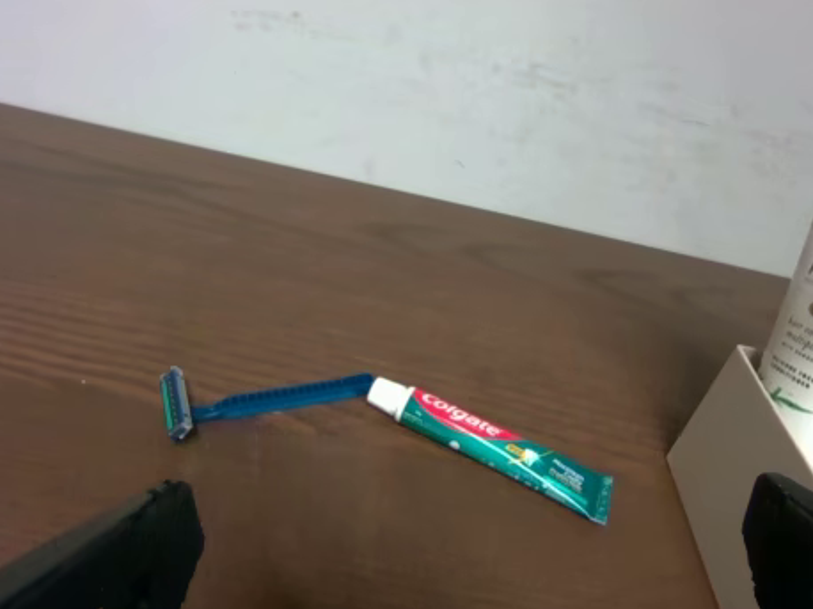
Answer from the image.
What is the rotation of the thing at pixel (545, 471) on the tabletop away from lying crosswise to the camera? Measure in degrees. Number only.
21
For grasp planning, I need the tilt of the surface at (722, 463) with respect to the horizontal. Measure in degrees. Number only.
89
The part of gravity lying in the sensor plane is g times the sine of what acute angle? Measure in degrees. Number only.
57
